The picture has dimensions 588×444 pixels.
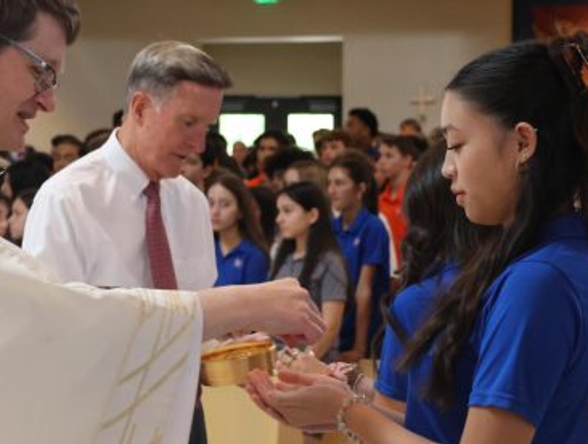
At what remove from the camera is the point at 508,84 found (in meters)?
2.33

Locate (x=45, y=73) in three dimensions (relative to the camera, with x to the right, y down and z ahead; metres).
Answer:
(-0.41, -0.25, 2.39)

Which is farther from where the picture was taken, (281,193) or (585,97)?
(281,193)

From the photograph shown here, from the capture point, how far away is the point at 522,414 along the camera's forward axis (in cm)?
216

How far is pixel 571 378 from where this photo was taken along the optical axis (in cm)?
227

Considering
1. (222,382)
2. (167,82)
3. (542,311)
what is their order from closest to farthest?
(542,311), (222,382), (167,82)

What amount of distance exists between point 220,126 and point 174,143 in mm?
16006

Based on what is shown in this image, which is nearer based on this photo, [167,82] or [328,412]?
[328,412]

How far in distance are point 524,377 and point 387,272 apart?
5084mm

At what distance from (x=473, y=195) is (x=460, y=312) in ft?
0.63

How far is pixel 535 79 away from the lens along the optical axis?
2340mm

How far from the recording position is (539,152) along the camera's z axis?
2.32 meters

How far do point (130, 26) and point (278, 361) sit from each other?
16.5 meters

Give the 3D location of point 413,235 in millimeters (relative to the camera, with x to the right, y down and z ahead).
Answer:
(260, 30, 3163)

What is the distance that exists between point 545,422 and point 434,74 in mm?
15883

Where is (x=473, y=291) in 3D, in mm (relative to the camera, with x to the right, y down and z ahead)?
(284, 111, 2313)

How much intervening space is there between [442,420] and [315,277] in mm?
4324

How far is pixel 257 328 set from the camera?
2450mm

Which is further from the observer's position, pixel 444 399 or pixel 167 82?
pixel 167 82

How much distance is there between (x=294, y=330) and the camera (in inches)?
96.8

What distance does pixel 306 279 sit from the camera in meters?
6.62

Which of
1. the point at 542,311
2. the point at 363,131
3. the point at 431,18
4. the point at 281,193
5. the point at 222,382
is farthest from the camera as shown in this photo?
the point at 431,18

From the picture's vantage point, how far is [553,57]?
235 cm
